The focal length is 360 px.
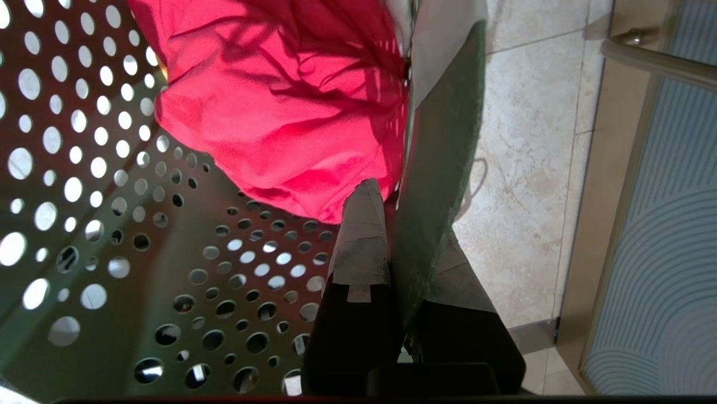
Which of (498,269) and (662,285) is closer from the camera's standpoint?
(662,285)

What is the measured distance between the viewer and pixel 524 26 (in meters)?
0.600

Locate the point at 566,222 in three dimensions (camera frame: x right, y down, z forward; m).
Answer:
(0.499, 0.041, 0.859)

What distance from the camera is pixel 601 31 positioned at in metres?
0.621

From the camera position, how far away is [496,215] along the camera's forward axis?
0.824 metres

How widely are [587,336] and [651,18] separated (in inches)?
30.06

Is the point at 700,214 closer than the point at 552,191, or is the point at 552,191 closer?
the point at 700,214

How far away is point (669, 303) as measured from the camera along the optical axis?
25.21 inches

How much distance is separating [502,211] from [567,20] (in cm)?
39.3

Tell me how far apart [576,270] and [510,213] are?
277 millimetres

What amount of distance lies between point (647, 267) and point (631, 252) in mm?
43

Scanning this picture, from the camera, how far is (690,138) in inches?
20.63

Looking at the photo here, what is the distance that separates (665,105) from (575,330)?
680 mm

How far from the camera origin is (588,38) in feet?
2.050

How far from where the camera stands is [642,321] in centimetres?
72.4

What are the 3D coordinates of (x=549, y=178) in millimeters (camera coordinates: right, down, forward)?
(417, -59, 780)

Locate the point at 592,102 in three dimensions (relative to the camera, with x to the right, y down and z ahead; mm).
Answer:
(456, -200, 692)

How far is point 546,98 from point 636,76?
0.138 meters

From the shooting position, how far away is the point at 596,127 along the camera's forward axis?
0.709 m

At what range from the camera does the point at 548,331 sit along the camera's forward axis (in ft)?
3.586

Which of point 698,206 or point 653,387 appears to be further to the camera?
point 653,387
